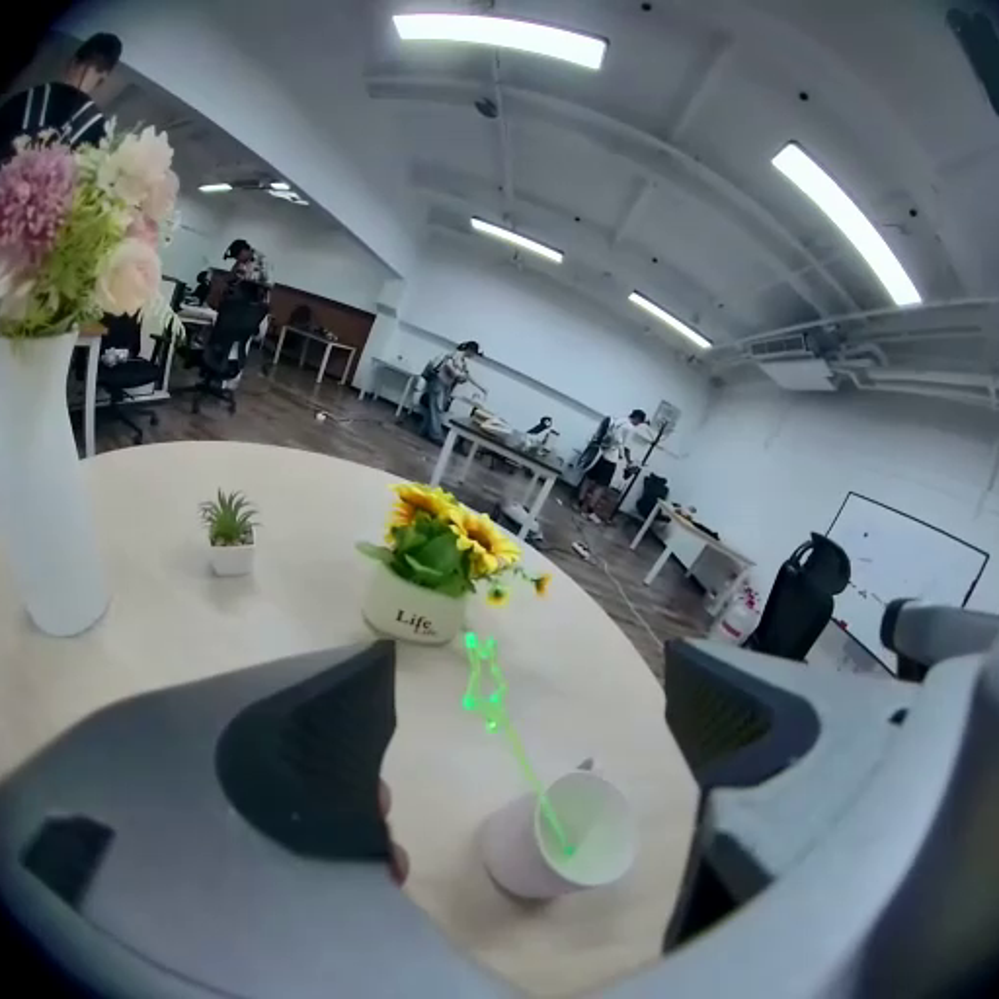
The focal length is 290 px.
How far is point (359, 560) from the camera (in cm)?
38.0
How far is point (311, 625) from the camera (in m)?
0.252
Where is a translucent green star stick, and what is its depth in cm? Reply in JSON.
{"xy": [490, 709], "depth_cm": 27.5}
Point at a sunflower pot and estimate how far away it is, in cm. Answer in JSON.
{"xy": [399, 609], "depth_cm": 29.0}
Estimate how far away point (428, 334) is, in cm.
418.9
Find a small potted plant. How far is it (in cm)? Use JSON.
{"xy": [443, 549], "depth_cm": 29.1}
